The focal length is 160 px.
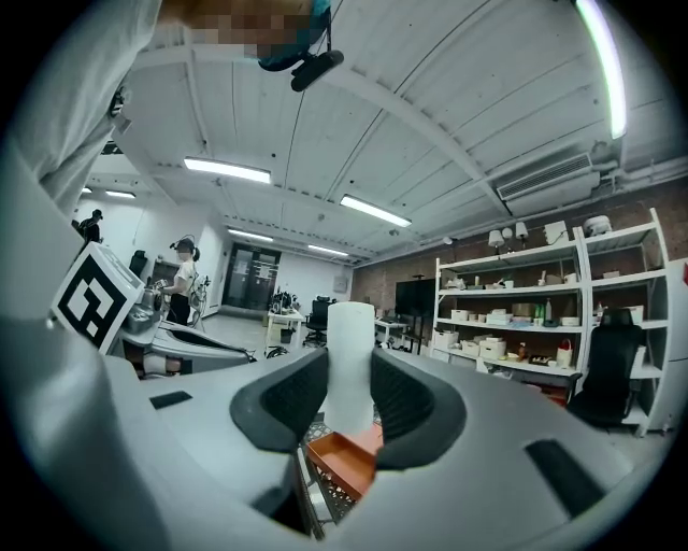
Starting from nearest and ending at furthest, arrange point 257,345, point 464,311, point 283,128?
point 283,128, point 464,311, point 257,345

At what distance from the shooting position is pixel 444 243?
119.68 inches

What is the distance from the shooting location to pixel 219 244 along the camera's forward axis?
394.0cm

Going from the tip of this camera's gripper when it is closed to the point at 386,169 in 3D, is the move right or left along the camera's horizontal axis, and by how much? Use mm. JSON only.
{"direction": "right", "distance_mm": 491}

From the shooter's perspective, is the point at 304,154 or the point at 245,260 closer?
the point at 304,154

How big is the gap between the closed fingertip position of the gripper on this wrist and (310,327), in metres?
3.79

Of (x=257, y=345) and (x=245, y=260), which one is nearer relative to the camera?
(x=257, y=345)

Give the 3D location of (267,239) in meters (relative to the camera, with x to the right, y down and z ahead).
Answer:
(-2.157, -0.793, 3.947)

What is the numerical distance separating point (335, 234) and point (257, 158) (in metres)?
2.68

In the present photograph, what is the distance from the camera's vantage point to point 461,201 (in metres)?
2.20

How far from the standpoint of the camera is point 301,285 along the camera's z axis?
5.33 meters

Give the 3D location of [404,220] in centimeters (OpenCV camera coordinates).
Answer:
(86.3, -77.7, 241.0)

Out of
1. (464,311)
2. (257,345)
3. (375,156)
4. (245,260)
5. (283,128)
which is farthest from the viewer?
(245,260)

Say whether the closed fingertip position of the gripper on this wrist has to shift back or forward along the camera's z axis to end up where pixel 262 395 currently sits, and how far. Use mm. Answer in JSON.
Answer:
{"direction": "back", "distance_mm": 55}

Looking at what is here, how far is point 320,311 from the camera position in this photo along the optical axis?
3.97 m

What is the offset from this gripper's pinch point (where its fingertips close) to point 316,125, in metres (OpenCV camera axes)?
(-0.342, -1.579, 1.258)

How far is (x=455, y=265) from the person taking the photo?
2152 mm

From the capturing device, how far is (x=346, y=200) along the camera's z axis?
2.11 metres

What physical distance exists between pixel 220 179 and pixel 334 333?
127.85 inches

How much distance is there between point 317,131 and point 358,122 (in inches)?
18.22

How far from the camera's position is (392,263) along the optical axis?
14.620ft

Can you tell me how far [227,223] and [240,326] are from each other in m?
2.81

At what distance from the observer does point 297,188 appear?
99.16 inches

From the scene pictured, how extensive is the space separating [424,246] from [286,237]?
356.2 centimetres

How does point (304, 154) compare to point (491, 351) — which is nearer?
point (491, 351)

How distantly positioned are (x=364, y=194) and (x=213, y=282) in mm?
4676

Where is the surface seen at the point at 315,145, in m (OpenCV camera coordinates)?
(-0.406, -1.478, 1.641)
